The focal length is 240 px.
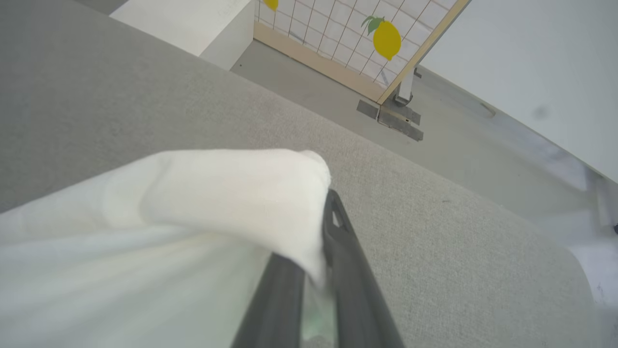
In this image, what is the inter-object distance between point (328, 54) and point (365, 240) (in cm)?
63.5

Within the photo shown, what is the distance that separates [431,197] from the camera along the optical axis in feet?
0.94

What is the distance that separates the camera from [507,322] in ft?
0.83

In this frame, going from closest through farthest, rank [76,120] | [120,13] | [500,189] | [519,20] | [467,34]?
[76,120], [120,13], [519,20], [467,34], [500,189]

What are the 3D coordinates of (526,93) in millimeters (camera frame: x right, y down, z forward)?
(710, -261, 765)

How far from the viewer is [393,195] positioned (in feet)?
0.89

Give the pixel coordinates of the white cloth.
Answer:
(232, 188)

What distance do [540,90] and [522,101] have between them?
0.06 m

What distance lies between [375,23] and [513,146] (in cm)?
74.5

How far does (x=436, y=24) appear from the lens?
0.55 m

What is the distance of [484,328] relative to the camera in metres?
0.24

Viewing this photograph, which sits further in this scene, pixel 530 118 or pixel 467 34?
pixel 530 118

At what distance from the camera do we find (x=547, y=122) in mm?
823

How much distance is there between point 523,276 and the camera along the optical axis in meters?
0.28

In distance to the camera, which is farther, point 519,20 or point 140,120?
point 519,20

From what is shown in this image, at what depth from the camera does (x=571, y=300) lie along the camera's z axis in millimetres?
301

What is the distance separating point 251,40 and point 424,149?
2.150 ft

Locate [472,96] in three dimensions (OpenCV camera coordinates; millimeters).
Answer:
(624, -290, 908)
